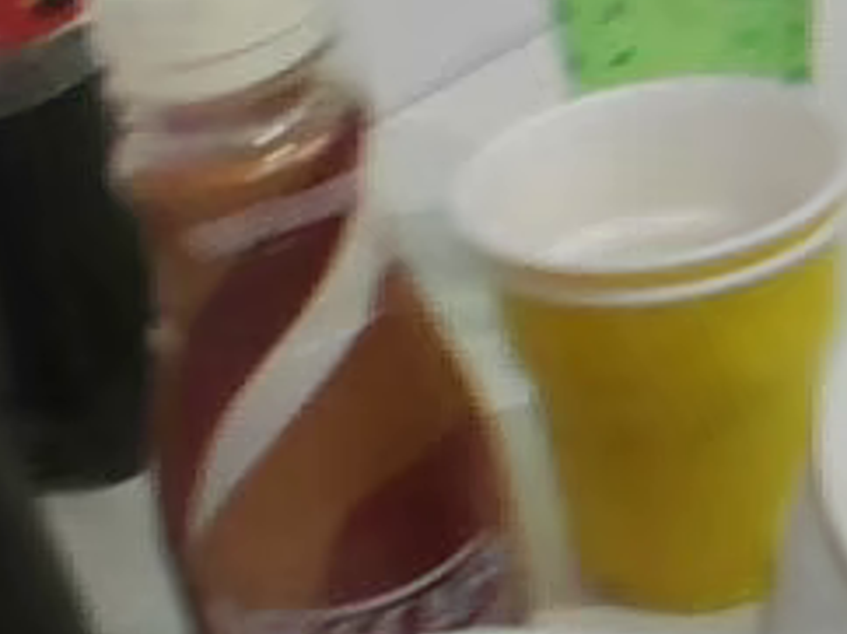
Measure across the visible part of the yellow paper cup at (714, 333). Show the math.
Physical size ≈ 5.4 cm
Edge pixels: (541, 395), (838, 289)
Apparent size = √((838 - 541)² + (395 - 289)²) = 315 px
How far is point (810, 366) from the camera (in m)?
0.31
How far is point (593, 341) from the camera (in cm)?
29.6
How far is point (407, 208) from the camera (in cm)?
50.6
